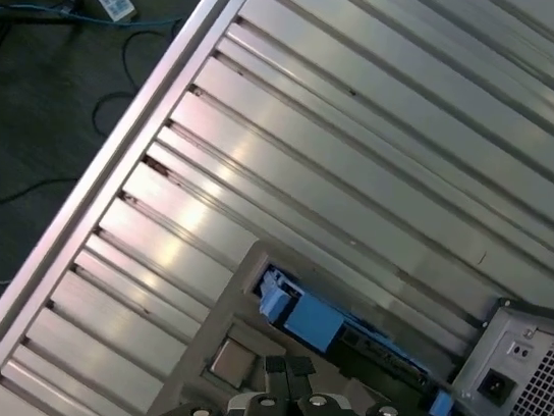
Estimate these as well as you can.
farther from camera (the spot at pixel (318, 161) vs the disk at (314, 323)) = the spot at pixel (318, 161)
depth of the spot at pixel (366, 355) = 221 millimeters
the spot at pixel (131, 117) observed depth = 374 millimeters
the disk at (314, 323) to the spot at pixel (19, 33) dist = 1387 millimeters
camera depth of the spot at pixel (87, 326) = 361 millimeters
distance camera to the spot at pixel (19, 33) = 1187 millimeters
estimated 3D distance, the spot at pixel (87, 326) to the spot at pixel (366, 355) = 266 millimeters
